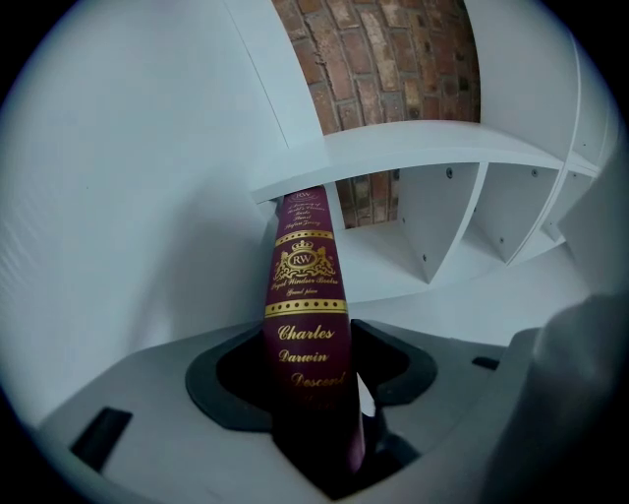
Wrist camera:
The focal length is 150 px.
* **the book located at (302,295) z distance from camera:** 7.4 cm.
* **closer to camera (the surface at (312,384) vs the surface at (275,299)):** The surface at (312,384).
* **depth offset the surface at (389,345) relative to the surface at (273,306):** -2.3 cm.
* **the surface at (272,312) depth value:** 7.4 cm.
